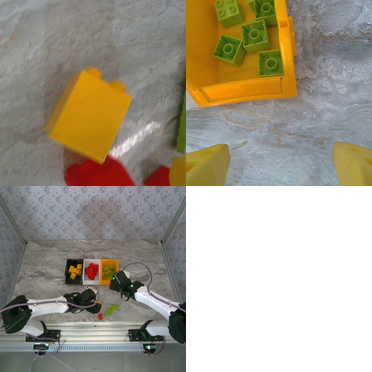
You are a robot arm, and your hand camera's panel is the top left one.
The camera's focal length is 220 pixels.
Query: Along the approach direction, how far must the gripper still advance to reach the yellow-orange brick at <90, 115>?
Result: Around 2.6 cm to go.
